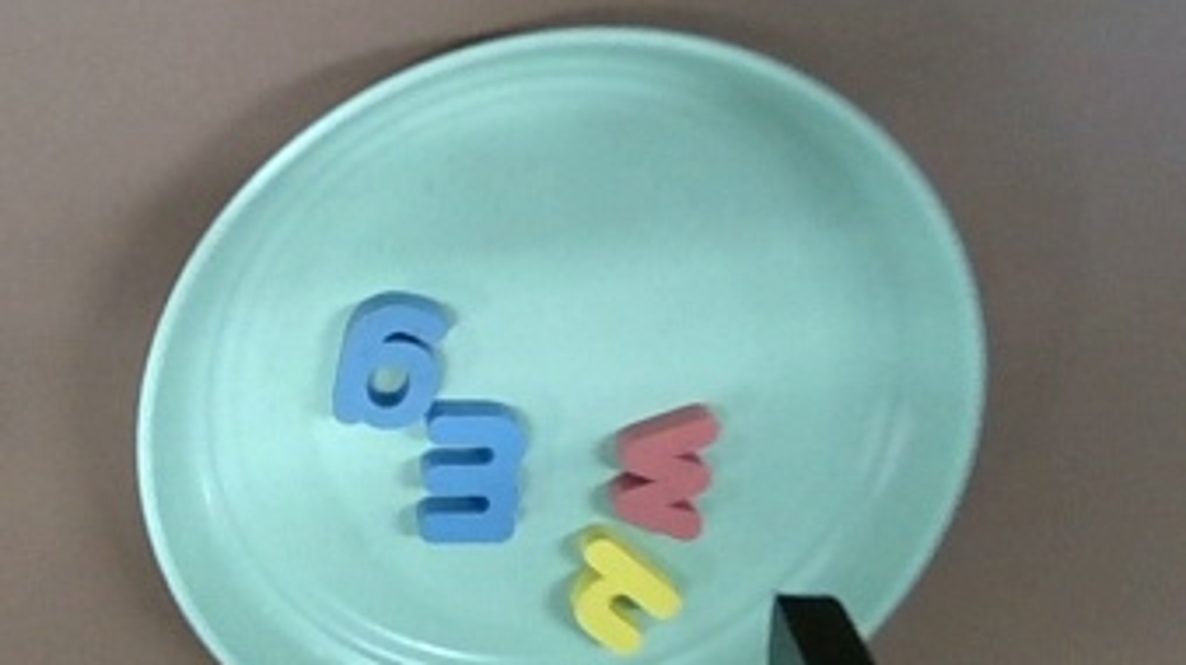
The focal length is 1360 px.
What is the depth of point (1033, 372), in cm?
35.8
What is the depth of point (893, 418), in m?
0.342
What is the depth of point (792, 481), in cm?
35.2
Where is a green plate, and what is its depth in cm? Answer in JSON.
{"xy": [652, 222], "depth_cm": 32.6}
